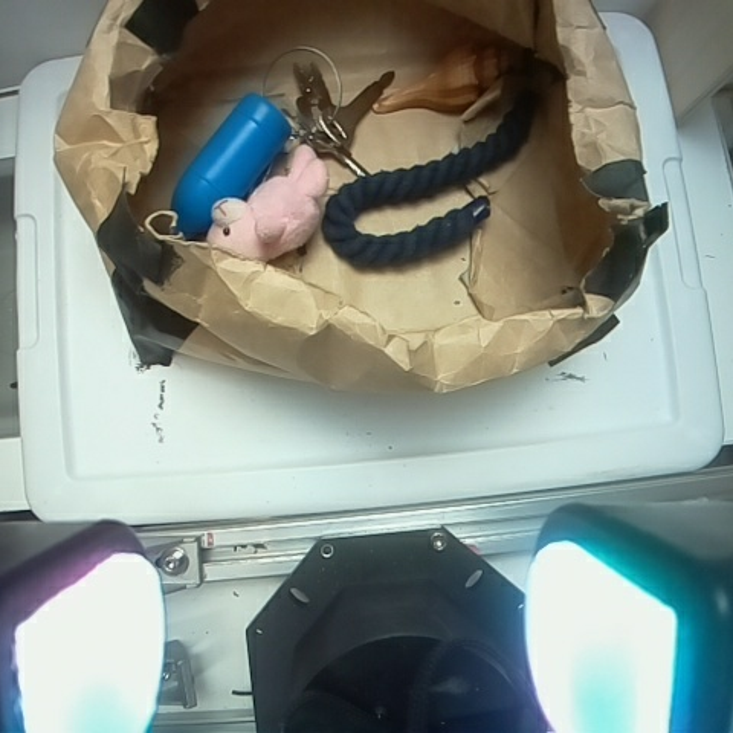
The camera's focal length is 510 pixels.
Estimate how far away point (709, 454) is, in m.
0.276
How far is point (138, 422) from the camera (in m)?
0.285
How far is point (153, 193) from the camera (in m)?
0.290
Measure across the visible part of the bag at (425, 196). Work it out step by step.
True size ≈ 23.1 cm
Edges: (72, 196), (645, 196)
Size in the image = 645 - 72 = 573 px
